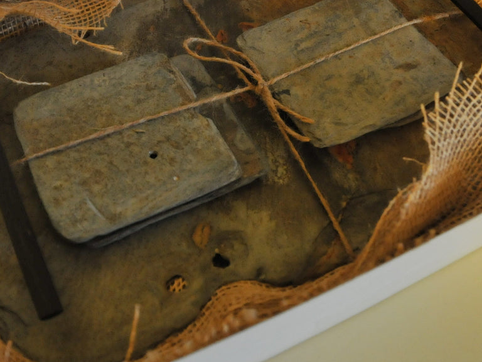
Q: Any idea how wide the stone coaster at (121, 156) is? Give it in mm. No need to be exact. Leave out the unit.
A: 94
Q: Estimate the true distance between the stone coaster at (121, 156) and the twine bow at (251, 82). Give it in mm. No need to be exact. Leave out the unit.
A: 83
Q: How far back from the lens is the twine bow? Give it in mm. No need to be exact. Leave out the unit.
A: 463
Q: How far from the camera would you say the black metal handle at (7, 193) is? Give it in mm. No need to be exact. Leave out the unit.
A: 417
